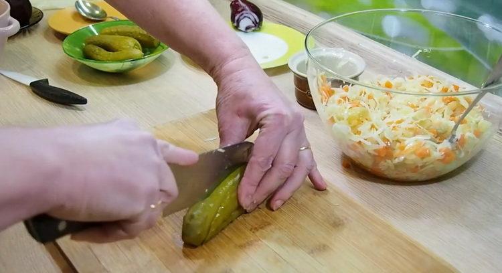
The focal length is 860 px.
**Set the gripper width for the pickle on plate seen at (213, 211): how wide is it?
A) 2 centimetres B) 4 centimetres C) 9 centimetres**
B

**Which object is physically larger, the green plate seen at (108, 67) or the knife seen at (185, 182)?
A) the knife B) the green plate**
A

**How long do you think the shredded cabbage is?
A) 21 centimetres B) 15 centimetres C) 10 centimetres D) 7 centimetres**
A

